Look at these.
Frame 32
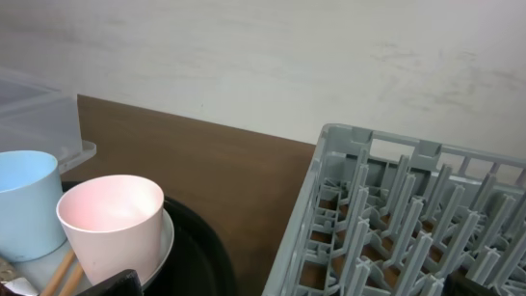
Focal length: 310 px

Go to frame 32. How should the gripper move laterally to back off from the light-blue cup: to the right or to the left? Right.
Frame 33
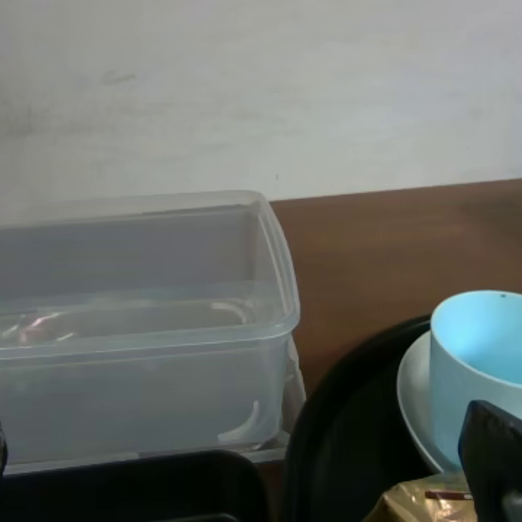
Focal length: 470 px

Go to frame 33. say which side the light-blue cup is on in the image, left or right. Right.
